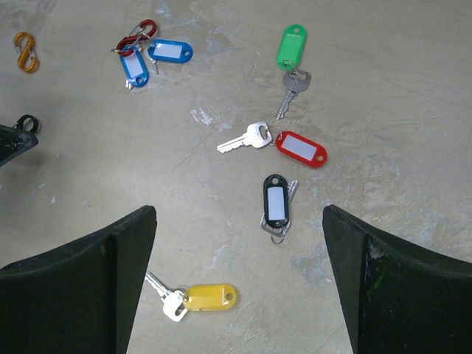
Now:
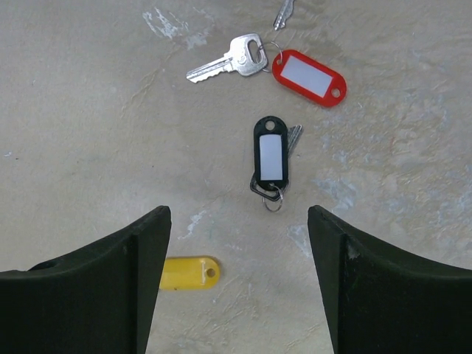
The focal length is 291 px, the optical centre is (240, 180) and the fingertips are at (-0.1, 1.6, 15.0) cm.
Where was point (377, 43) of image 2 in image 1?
[345, 126]
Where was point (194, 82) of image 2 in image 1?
[222, 153]
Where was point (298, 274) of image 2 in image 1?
[300, 299]
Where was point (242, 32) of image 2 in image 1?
[255, 121]
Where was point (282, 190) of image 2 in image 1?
[285, 227]
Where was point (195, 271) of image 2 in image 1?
[216, 295]
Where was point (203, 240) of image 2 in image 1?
[224, 270]
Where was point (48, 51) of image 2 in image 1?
[125, 134]
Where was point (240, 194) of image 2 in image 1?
[253, 231]
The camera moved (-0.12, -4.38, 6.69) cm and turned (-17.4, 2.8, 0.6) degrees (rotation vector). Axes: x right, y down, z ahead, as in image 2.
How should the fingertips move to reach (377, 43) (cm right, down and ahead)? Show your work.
In image 1: (345, 126)
Lens distortion: small
With the camera's turn undone = (345, 126) rotated by (17.4, -2.8, -0.6) degrees = (339, 27)
Parallax in x = 339 - 377 = -38 px
Pixels from centre = 339 - 240 = 99 px
Depth = (focal length × move right - pixels from centre × move ahead) / parallax = (291 × (-0.12) - 99 × 6.69) / (-38) = (-34.92 - 662.31) / (-38) = -697.23 / (-38) = 18.3 cm
Right of the camera ≈ 8.7 cm
Down from the camera ≈ -8.8 cm
From the fingertips = (right, down, depth) - fingertips = (8.7, -8.8, 18.3) - (-0.1, 1.6, 15.0) = (8.8, -10.4, 3.3) cm
If I closed now, would that point be between the fingertips? no
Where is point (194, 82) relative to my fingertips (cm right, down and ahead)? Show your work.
In image 1: (222, 153)
Lens distortion: small
With the camera's turn undone = (222, 153) rotated by (17.4, -2.8, -0.6) degrees = (205, 58)
Parallax in y = 58 - 82 = -24 px
Pixels from centre = 58 - 180 = -122 px
Depth = (focal length × move down - pixels from centre × move ahead) / parallax = (291 × (-4.38) - (-122) × 6.69) / (-24) = (-1274.58 - (-816.18)) / (-24) = -458.4 / (-24) = 19.1 cm
Right of the camera = (x - centre x) × depth / focal length = (194 - 240) × 19.1 / 291 = -3.0 cm
Down from the camera = (y - centre y) × depth / focal length = (82 - 180) × 19.1 / 291 = -6.4 cm
From the fingertips = (right, down, depth) - fingertips = (-3.0, -6.4, 19.1) - (-0.1, 1.6, 15.0) = (-2.9, -8.0, 4.1) cm
If I closed now, would that point be between the fingertips? no
